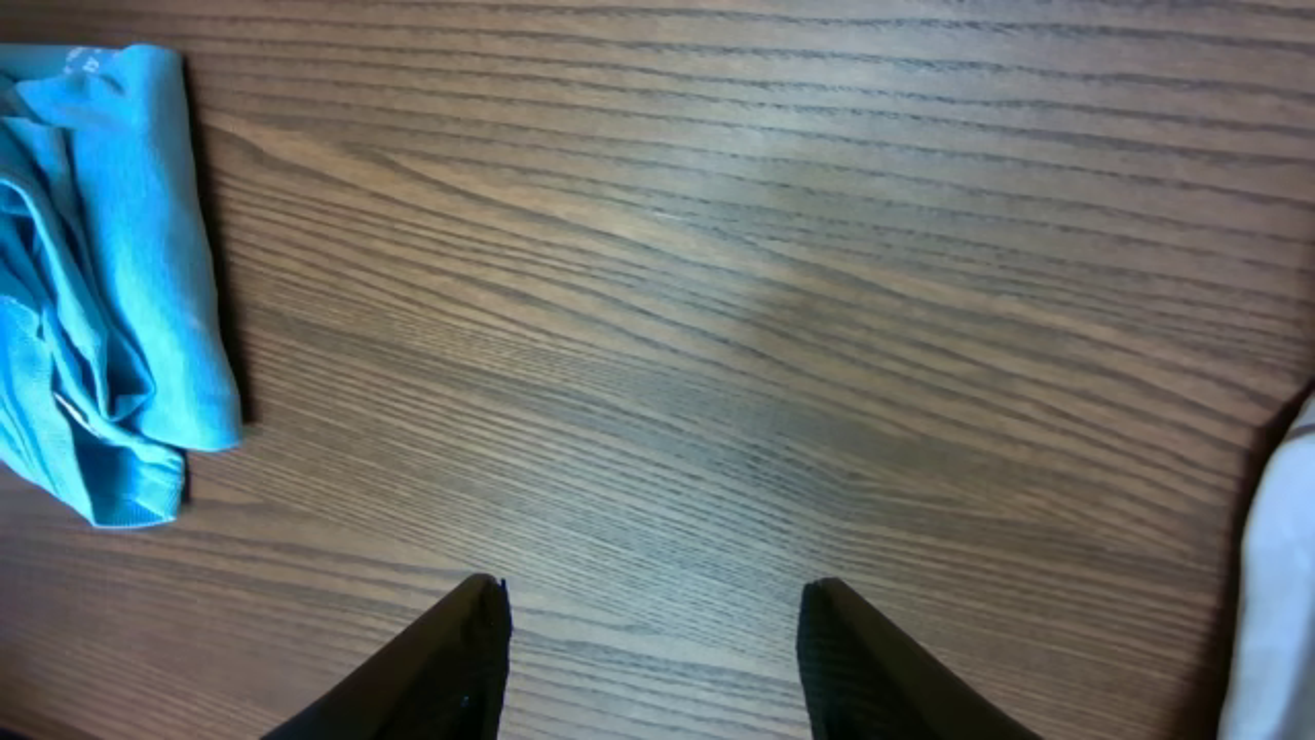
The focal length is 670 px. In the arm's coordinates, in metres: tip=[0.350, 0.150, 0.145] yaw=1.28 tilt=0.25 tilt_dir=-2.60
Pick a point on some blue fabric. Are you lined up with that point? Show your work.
Blue fabric: pixel (116, 379)
Where the gripper would land: (733, 357)
Gap right in the image ≈ -0.242 m
Gap up in the image ≈ -0.015 m
Image right, in the arm's axes = (cos(yaw), sin(yaw)) = (cos(1.28), sin(1.28)) = (0.287, 0.958)
Image up, in the arm's axes = (-sin(yaw), cos(yaw)) = (-0.958, 0.287)
Move = gap right · image right + gap up · image up = -0.242 · (0.287, 0.958) + (-0.015) · (-0.958, 0.287) = (-0.055, -0.236) m
New position = tip + move = (0.350, 0.150) + (-0.055, -0.236) = (0.295, -0.086) m
Distance to move = √((-0.055)² + (-0.236)²) = 0.242 m
Lined up (within 0.02 m)? 0.242 ≥ 0.02, so no
